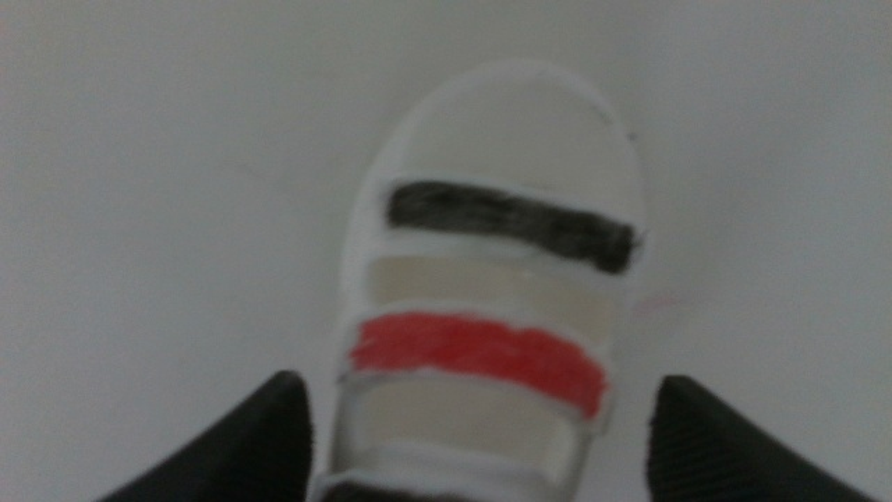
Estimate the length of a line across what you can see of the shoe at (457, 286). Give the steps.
Real span ≈ 6.6 cm
Edges: (342, 271), (622, 308)
Span in pixels = sqrt((622 - 342)^2 + (308 - 271)^2) = 282 px
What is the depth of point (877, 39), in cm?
14.0
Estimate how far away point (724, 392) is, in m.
0.151
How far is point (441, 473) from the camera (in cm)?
10.5
